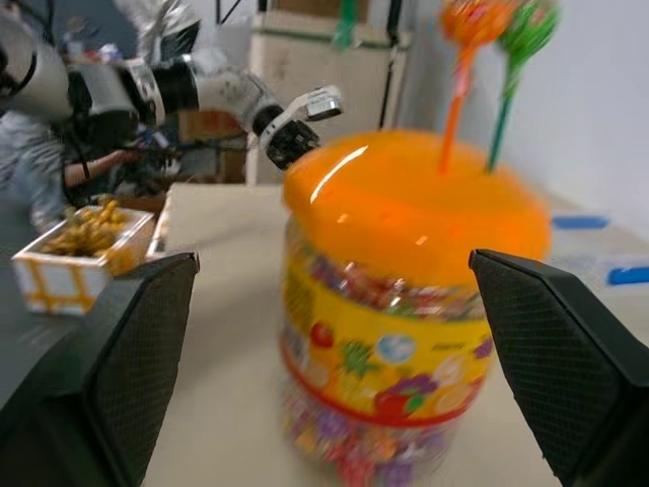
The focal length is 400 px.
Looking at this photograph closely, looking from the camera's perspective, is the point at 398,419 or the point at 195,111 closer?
the point at 398,419

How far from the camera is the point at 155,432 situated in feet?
0.241

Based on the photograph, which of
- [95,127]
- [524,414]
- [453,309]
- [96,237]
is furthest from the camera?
[96,237]

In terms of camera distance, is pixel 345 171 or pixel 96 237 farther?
pixel 96 237

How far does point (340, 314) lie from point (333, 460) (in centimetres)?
12.3

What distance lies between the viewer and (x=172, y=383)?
0.083 meters

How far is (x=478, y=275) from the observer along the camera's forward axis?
0.344ft

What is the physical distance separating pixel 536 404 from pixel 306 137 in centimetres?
40.4

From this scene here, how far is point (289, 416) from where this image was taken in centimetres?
27.5

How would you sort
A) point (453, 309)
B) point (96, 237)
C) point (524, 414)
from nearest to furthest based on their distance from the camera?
point (524, 414) → point (453, 309) → point (96, 237)

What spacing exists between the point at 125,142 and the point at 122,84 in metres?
0.054

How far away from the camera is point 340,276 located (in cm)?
18.8

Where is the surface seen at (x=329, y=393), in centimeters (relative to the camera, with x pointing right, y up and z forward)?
(0.6, -8.3, 22.1)

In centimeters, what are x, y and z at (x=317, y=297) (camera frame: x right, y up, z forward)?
(-0.1, -2.7, 20.0)

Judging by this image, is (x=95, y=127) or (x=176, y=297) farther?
(x=95, y=127)

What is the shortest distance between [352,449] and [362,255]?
13.5cm

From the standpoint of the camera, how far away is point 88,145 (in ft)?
1.222

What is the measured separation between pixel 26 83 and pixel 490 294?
36.3 cm

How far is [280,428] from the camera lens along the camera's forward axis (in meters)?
0.310

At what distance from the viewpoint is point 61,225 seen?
1369mm

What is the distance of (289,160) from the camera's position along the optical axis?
1.471ft

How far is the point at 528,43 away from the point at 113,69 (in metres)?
0.360

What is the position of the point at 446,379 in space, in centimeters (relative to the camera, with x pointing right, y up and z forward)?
(6.4, -6.9, 20.0)
